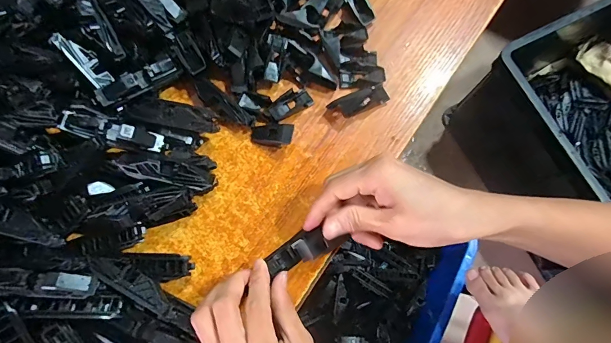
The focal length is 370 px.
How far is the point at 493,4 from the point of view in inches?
14.38

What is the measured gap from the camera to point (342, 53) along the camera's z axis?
0.348 meters

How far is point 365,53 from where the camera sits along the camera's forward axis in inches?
13.59

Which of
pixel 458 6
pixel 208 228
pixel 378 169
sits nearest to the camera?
pixel 378 169

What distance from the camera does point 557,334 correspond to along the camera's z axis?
43.1cm

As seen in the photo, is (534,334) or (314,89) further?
(534,334)

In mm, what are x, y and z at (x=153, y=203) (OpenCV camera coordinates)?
(-116, 24, 283)

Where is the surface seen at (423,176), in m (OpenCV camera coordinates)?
(0.081, 0.003, 0.256)

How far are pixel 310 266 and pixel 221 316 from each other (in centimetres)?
8.5

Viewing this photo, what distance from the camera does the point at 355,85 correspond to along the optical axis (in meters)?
0.341

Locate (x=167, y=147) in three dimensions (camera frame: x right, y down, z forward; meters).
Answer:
(-0.117, -0.020, 0.315)

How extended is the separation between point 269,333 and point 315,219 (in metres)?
0.085

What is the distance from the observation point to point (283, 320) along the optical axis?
0.903 feet

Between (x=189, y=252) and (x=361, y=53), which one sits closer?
(x=189, y=252)

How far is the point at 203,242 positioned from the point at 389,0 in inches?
11.36

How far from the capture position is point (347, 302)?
63.7 centimetres

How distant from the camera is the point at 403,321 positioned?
2.060 ft

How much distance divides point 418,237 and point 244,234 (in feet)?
0.467

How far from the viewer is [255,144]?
0.332m

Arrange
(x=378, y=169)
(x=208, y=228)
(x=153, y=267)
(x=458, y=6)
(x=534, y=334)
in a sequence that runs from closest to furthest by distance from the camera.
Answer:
(x=378, y=169)
(x=153, y=267)
(x=208, y=228)
(x=458, y=6)
(x=534, y=334)

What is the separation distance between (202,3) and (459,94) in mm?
781

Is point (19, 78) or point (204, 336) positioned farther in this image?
point (19, 78)

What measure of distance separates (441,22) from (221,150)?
245 mm
